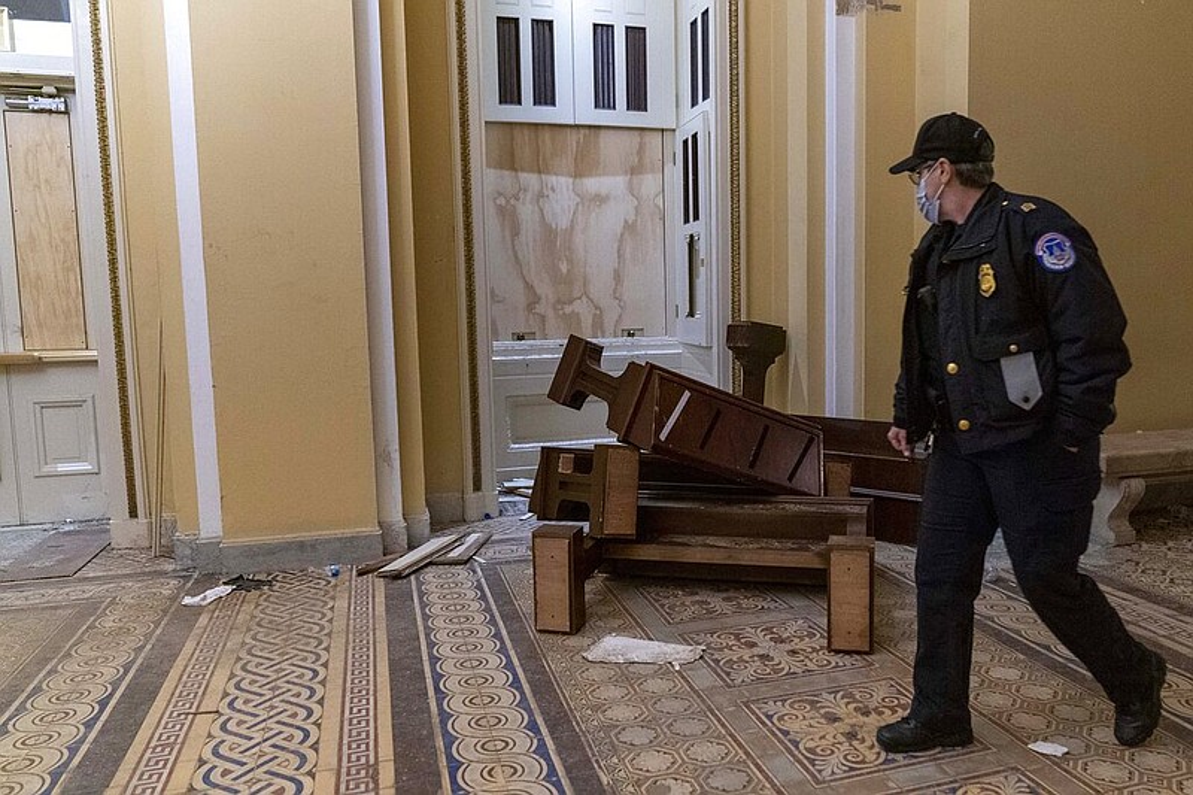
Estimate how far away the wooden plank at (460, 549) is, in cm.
424.8
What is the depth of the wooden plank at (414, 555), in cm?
405.3
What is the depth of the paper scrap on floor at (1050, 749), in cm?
222.3
